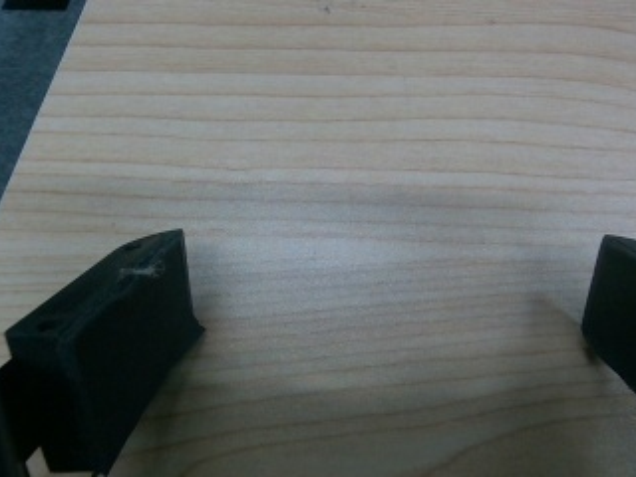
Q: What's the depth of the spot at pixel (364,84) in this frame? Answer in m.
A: 0.132 m
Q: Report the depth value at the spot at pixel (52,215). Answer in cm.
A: 11.9 cm
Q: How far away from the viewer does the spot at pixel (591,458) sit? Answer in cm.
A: 8.5 cm
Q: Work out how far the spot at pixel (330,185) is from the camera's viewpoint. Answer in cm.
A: 11.8 cm
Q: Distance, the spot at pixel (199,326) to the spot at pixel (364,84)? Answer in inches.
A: 3.4 in
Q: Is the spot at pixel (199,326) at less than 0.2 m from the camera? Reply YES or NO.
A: YES
